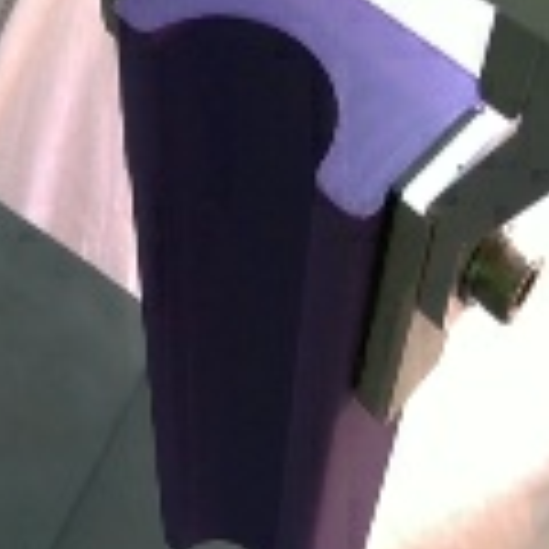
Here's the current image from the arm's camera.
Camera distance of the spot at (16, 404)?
approximately 41 cm

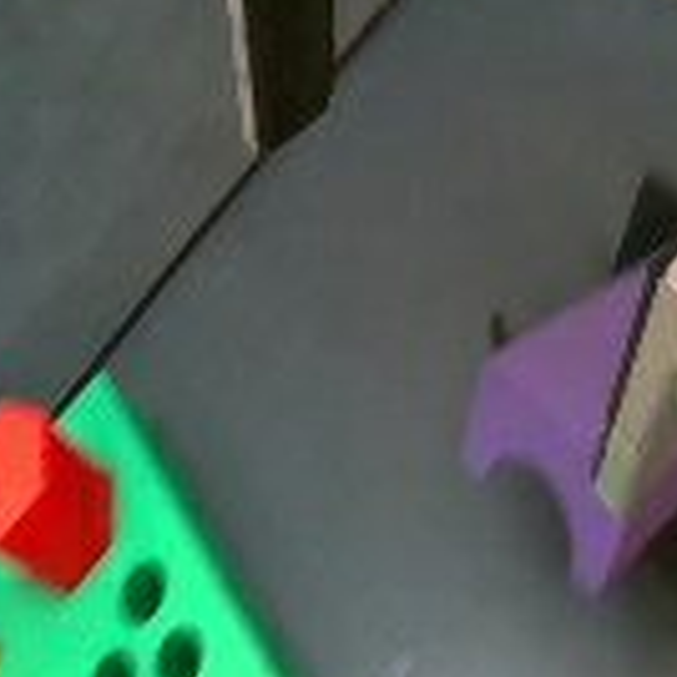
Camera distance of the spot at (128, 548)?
approximately 36 cm

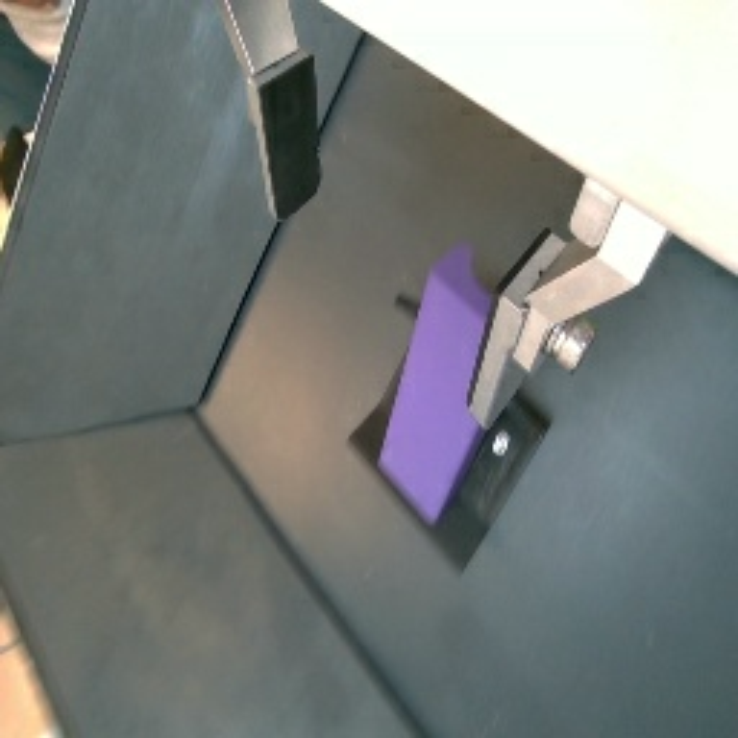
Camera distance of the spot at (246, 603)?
approximately 42 cm

